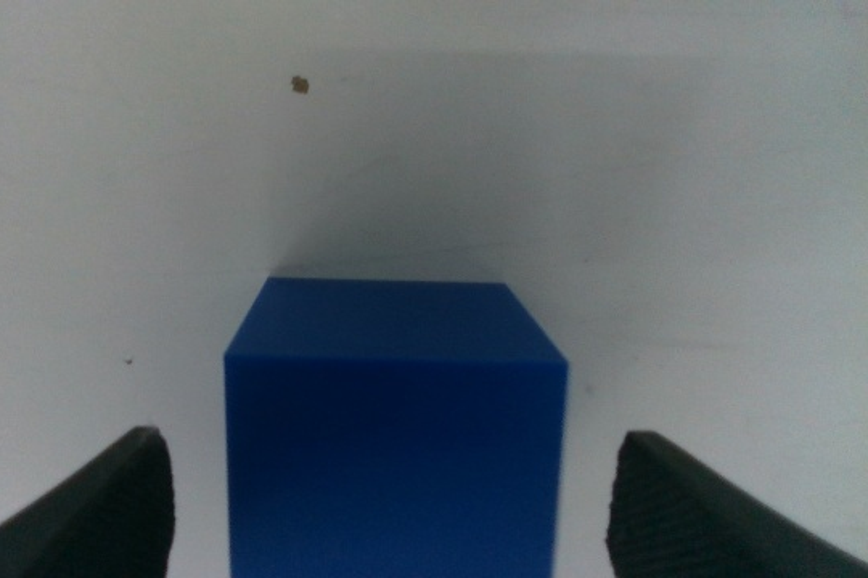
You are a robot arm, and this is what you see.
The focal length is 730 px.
In the gripper frame, the vertical correction needed to align with the blue cube is 1.8 centimeters up.
